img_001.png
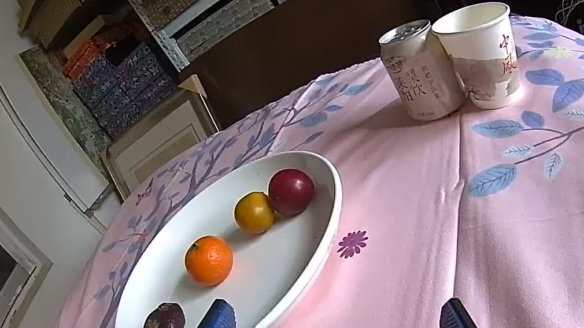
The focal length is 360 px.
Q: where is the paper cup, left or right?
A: right
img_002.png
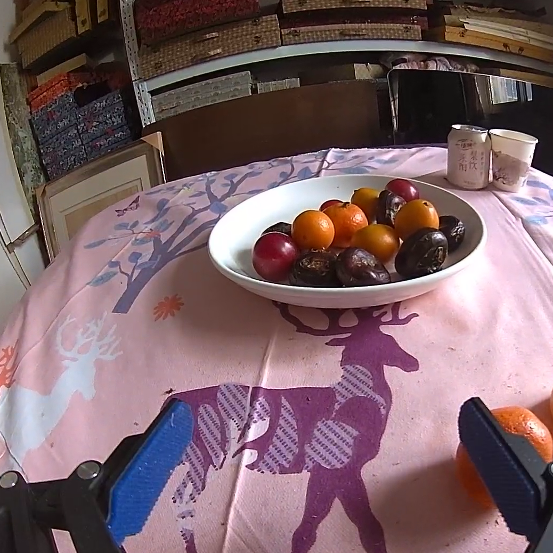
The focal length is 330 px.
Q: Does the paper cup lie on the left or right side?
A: right
